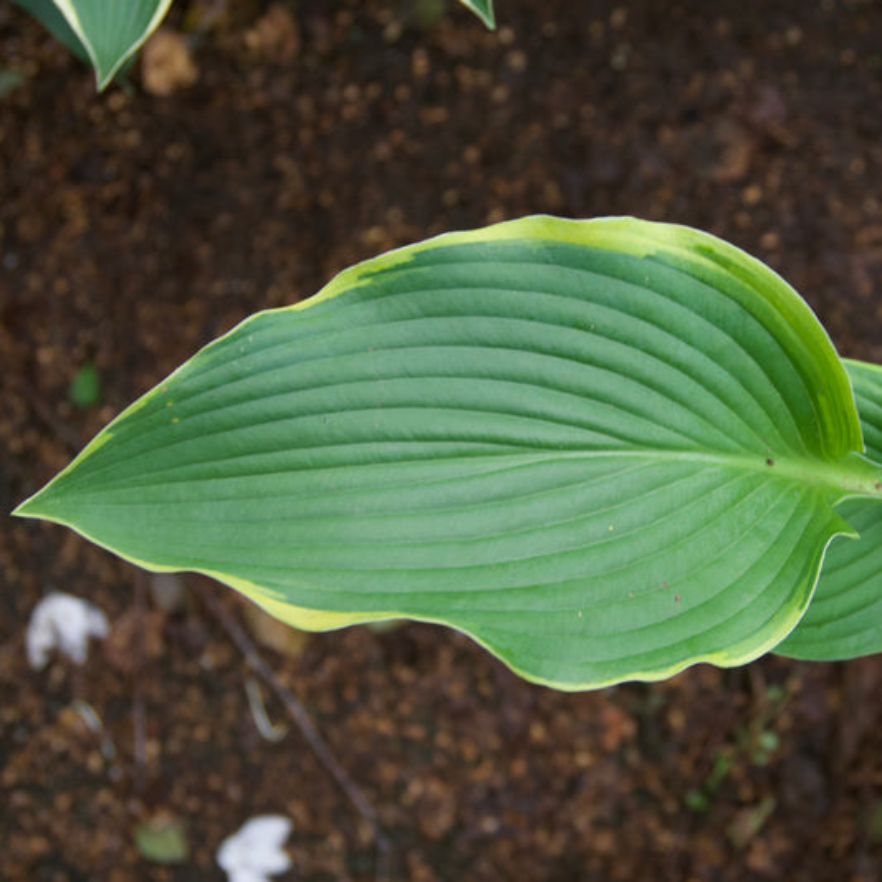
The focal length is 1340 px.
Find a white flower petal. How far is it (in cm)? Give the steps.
Location: (63, 627)
Edge pixels: (25, 646), (100, 609)
Span in the image = sqrt((100 - 25)**2 + (646 - 609)**2) = 84 px
Real span ~ 3.1 cm
Depth = focal length * real span / span in the image = 1340 * 3.1 / 84 = 49.5 cm
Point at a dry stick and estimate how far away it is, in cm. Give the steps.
Location: (303, 728)
Edge pixels: (201, 586), (386, 877)
Span in the image = sqrt((386 - 201)**2 + (877 - 586)**2) = 345 px
Real span ~ 12.3 cm
Depth = focal length * real span / span in the image = 1340 * 12.3 / 345 = 47.8 cm
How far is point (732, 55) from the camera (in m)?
0.45
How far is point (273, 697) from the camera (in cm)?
47.8
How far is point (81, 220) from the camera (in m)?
0.49
